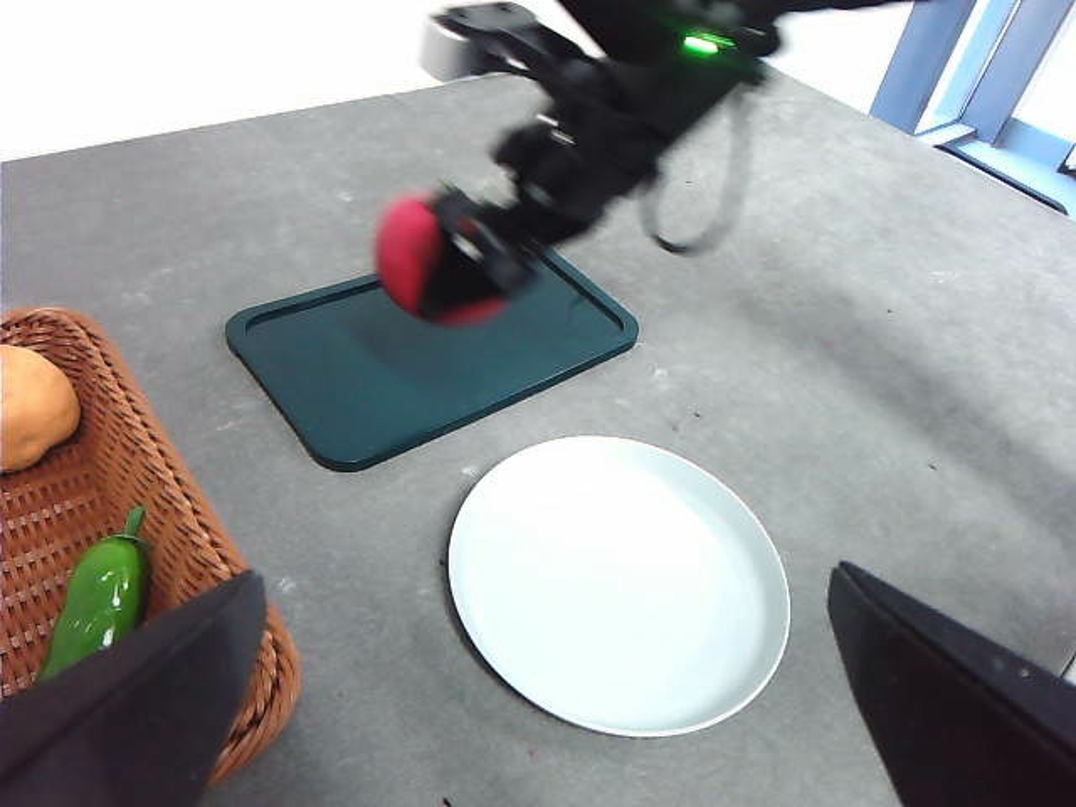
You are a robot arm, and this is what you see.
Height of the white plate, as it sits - 0.6 inches
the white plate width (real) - 7.4 inches
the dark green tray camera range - 20.1 inches
